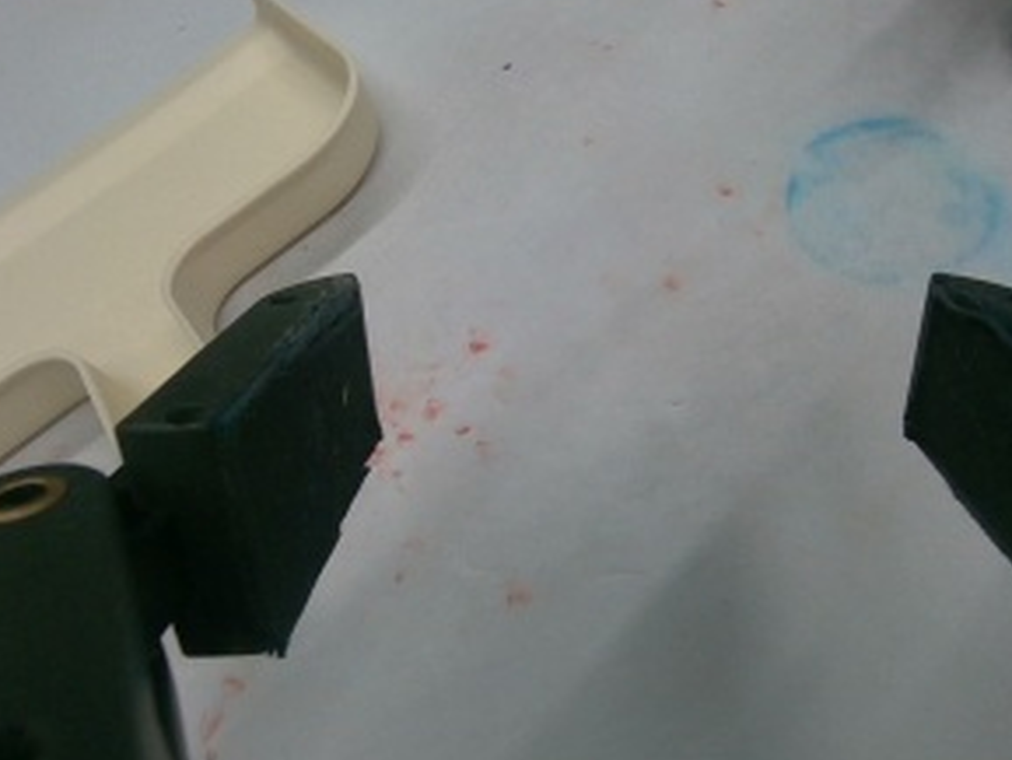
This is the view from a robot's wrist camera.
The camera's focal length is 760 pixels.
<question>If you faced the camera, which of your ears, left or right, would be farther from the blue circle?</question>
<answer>Right.</answer>
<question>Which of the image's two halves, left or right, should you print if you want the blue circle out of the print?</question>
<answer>Left.</answer>
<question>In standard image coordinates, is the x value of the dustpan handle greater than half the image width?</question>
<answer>No.</answer>
